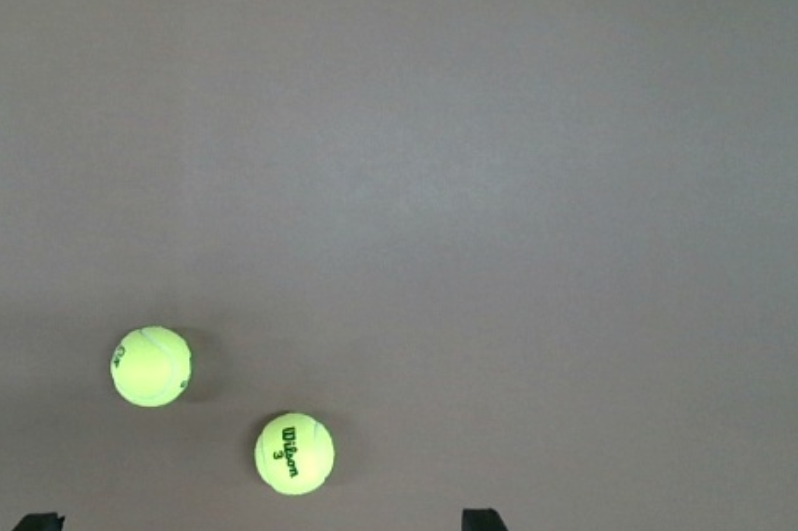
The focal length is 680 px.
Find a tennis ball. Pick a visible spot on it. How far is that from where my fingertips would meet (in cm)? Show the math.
Where the fingertips would meet: at (262, 523), depth ≈ 16.4 cm
Tennis ball: at (293, 453), depth ≈ 56.2 cm
Forward = object depth − fingertip depth = 56.2 − 16.4 = 39.8 cm
Right of the fingertips ≈ -0.1 cm
Down from the fingertips ≈ 8.7 cm
Distance = √(forward² + right² + down²) = √(39.8² + (-0.1)² + 8.7²) = 40.7 cm
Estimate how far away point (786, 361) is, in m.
0.623
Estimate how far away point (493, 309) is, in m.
0.614
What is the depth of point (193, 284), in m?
0.606
